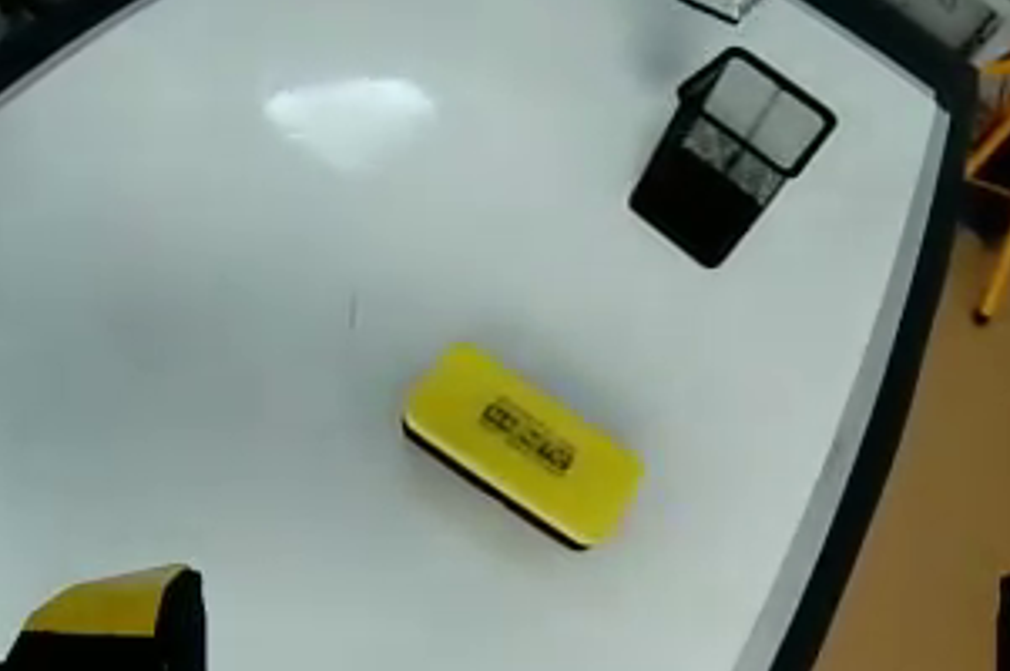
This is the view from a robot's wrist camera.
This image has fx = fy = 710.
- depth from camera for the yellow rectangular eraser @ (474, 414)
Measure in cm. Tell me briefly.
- From the lens, the yellow rectangular eraser @ (474, 414) is about 31.0cm away.
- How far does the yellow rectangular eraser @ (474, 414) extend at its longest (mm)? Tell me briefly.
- Measured along its longest side, the yellow rectangular eraser @ (474, 414) is about 109mm.
